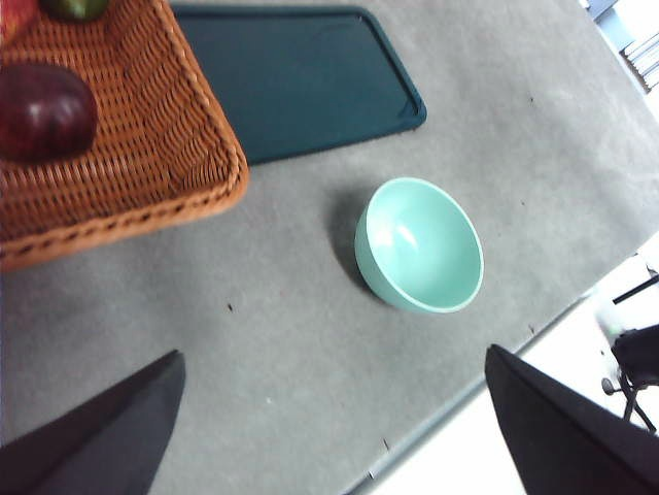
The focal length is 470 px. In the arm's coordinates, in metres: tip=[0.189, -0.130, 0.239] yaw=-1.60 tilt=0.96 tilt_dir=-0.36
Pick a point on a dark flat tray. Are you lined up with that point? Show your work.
Dark flat tray: at (299, 77)
Going straight down, the gripper lands at: (192, 456)
Offset right in the picture ≈ 0.047 m
Offset up in the picture ≈ 0.345 m
Picture right, in the arm's axes = (cos(yaw), sin(yaw)) = (cos(-1.60), sin(-1.60)) = (-0.029, -1.000)
Picture up, in the arm's axes = (-sin(yaw), cos(yaw)) = (1.000, -0.029)
Move = offset right * picture right + offset up * picture up = 0.047 * (-0.029, -1.000) + 0.345 * (1.000, -0.029) = (0.344, -0.057) m
Goal = tip + move = (0.189, -0.130) + (0.344, -0.057) = (0.533, -0.187) m
Distance to move = sqrt(0.344^2 + (-0.057)^2) = 0.349 m
Lined up (within 0.02 m)? 0.349 >= 0.02, so no
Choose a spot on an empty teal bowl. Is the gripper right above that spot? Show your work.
Empty teal bowl: at (420, 244)
Going straight down, the gripper lands at: (192, 456)
Offset right in the picture ≈ 0.183 m
Offset up in the picture ≈ 0.192 m
Picture right, in the arm's axes = (cos(yaw), sin(yaw)) = (cos(-1.60), sin(-1.60)) = (-0.029, -1.000)
Picture up, in the arm's axes = (-sin(yaw), cos(yaw)) = (1.000, -0.029)
Move = offset right * picture right + offset up * picture up = 0.183 * (-0.029, -1.000) + 0.192 * (1.000, -0.029) = (0.187, -0.189) m
Goal = tip + move = (0.189, -0.130) + (0.187, -0.189) = (0.376, -0.319) m
Distance to move = sqrt(0.187^2 + (-0.189)^2) = 0.266 m
Lined up (within 0.02 m)? 0.266 >= 0.02, so no
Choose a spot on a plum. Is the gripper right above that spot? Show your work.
Plum: at (41, 108)
Going straight down, the gripper lands at: (192, 456)
Offset right in the picture ≈ -0.124 m
Offset up in the picture ≈ 0.167 m
Picture right, in the arm's axes = (cos(yaw), sin(yaw)) = (cos(-1.60), sin(-1.60)) = (-0.029, -1.000)
Picture up, in the arm's axes = (-sin(yaw), cos(yaw)) = (1.000, -0.029)
Move = offset right * picture right + offset up * picture up = -0.124 * (-0.029, -1.000) + 0.167 * (1.000, -0.029) = (0.171, 0.119) m
Goal = tip + move = (0.189, -0.130) + (0.171, 0.119) = (0.360, -0.011) m
Distance to move = sqrt(0.171^2 + 0.119^2) = 0.208 m
Lined up (within 0.02 m)? 0.208 >= 0.02, so no
